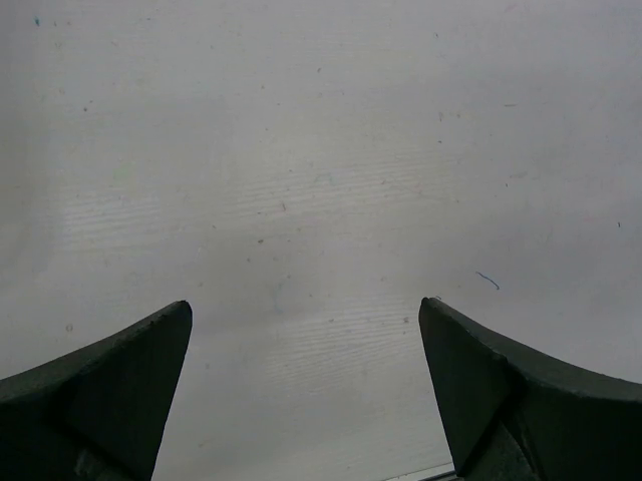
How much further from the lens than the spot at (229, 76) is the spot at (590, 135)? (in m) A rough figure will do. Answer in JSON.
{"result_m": 0.06}

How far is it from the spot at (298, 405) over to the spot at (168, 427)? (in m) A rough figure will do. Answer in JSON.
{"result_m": 0.09}

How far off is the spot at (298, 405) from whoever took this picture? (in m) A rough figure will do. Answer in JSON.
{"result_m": 0.28}

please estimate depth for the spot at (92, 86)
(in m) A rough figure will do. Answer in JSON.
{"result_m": 0.26}

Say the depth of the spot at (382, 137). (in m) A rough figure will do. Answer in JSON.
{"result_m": 0.30}

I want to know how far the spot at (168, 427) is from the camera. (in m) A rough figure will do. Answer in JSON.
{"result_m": 0.26}

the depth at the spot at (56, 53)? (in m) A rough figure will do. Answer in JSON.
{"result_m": 0.26}

